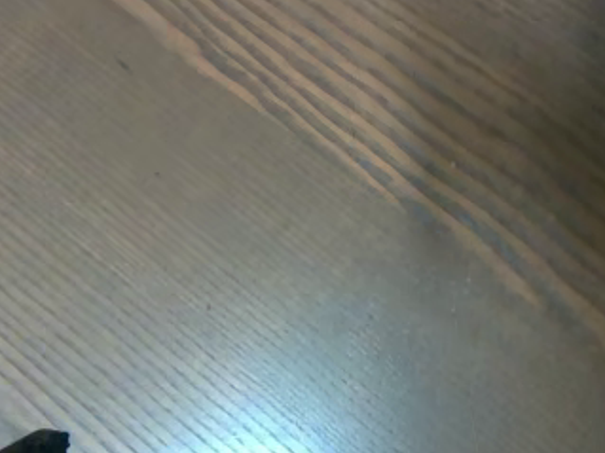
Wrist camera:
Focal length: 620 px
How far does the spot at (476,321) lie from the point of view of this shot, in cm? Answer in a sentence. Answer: In camera coordinates, the spot at (476,321) has a depth of 27.3 centimeters.
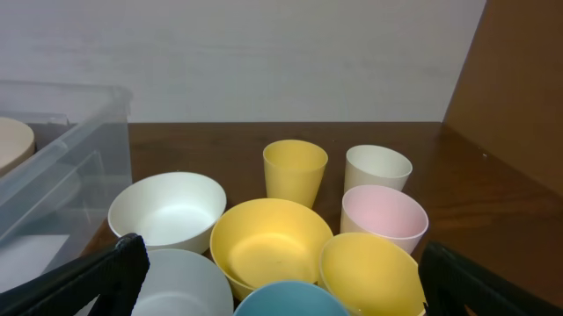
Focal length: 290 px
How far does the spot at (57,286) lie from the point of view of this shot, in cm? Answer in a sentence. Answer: In camera coordinates, the spot at (57,286) has a depth of 6.5 centimeters.
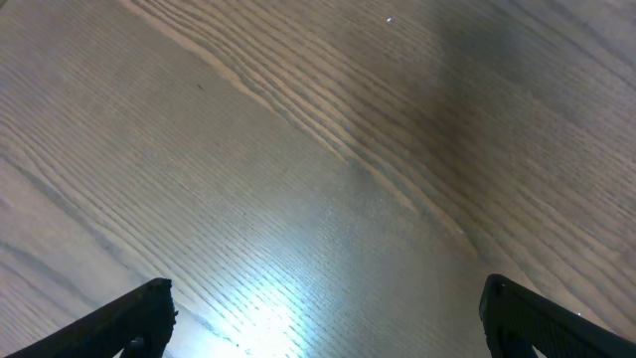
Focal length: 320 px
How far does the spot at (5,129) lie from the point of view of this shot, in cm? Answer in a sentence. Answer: In camera coordinates, the spot at (5,129) has a depth of 30.4 centimeters.
